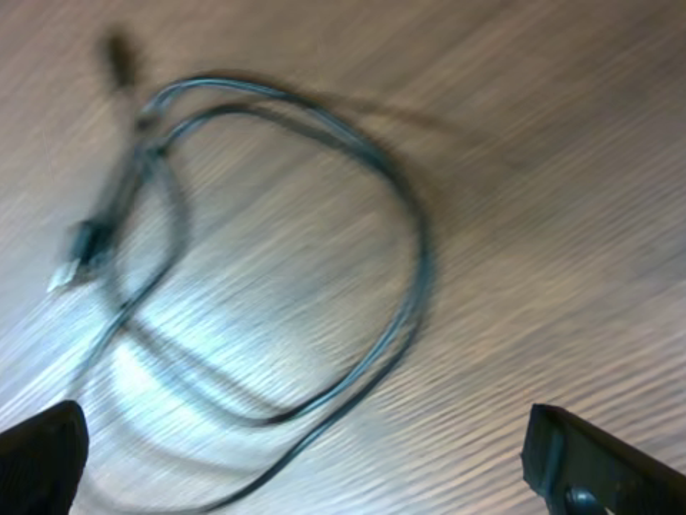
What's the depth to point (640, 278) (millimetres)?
It's 151 millimetres away.
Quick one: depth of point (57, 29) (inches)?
It's roughly 7.0 inches from the lens.
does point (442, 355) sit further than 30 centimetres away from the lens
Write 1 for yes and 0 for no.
0
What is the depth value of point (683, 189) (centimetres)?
About 14.5 centimetres.
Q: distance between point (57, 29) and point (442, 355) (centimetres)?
Roughly 19.6 centimetres in a straight line.
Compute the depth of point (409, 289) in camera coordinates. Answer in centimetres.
Around 16.6 centimetres.
